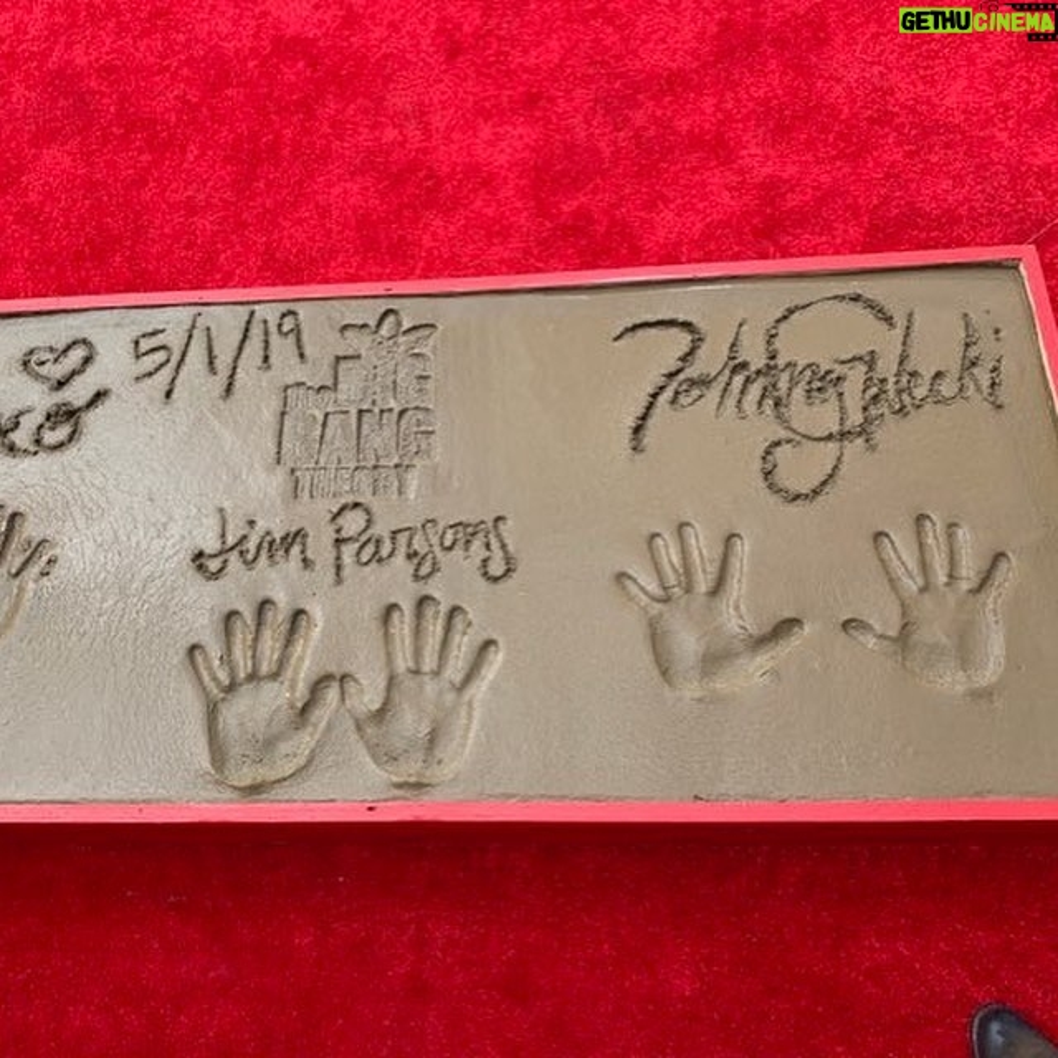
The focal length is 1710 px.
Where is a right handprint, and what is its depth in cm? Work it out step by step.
Location: (424, 696)
Edges: (400, 784), (452, 607)
Size in the image = sqrt((452 - 400)^2 + (784 - 607)^2) = 184 px
True size ≈ 18.9 cm
Distance = focal length * true size / size in the image = 1710 * 18.9 / 184 = 175.6 cm
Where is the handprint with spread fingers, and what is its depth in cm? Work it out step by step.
Location: (705, 619)
Edges: (650, 538), (748, 685)
Size in the image = sqrt((748 - 650)^2 + (685 - 538)^2) = 177 px
True size ≈ 18.2 cm
Distance = focal length * true size / size in the image = 1710 * 18.2 / 177 = 175.8 cm
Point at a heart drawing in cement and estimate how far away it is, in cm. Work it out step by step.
Location: (58, 362)
Edges: (25, 371), (95, 354)
Size in the image = sqrt((95 - 25)^2 + (371 - 354)^2) = 72 px
True size ≈ 8.1 cm
Distance = focal length * true size / size in the image = 1710 * 8.1 / 72 = 192.4 cm
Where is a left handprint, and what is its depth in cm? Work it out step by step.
Location: (263, 698)
Edges: (258, 786), (268, 599)
Size in the image = sqrt((268 - 258)^2 + (786 - 599)^2) = 187 px
True size ≈ 19.3 cm
Distance = focal length * true size / size in the image = 1710 * 19.3 / 187 = 176.5 cm
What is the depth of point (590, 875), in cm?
179.0
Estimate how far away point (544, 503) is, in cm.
183.6
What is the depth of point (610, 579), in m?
1.795
